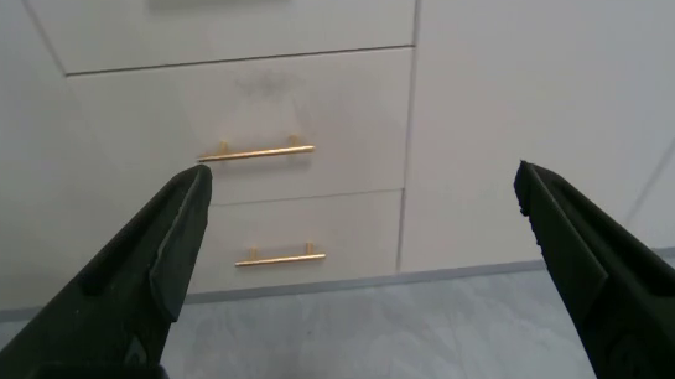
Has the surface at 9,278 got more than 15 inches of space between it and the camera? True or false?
true
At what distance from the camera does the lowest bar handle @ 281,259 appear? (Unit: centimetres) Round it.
roughly 71 centimetres
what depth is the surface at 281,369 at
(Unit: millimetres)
roughly 691 millimetres
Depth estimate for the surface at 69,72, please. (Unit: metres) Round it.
roughly 0.45 metres
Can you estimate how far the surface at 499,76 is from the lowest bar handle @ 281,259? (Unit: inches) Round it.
roughly 18 inches
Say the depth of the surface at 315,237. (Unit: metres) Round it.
roughly 0.70 metres
